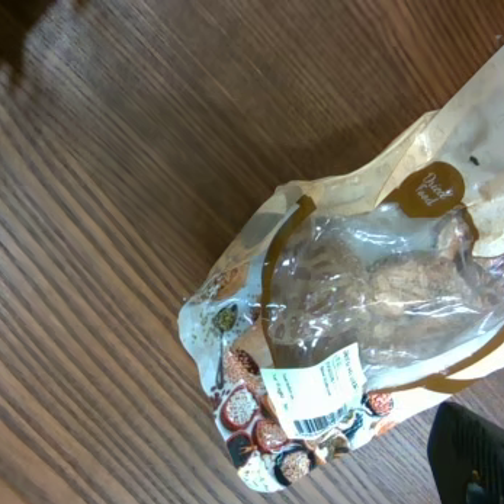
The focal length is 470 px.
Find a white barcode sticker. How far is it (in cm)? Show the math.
Location: (315, 392)
Edge pixels: (275, 407), (363, 383)
Span in pixels = √((363 - 275)² + (407 - 383)²) = 91 px
Real span ≈ 3.6 cm
Depth = focal length · real span / span in pixels = 470 · 3.6 / 91 = 18.6 cm
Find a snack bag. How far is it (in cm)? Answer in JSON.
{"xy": [413, 267], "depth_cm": 16.7}
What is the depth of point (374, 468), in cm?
22.6
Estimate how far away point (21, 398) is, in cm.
20.3
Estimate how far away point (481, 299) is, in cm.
17.0
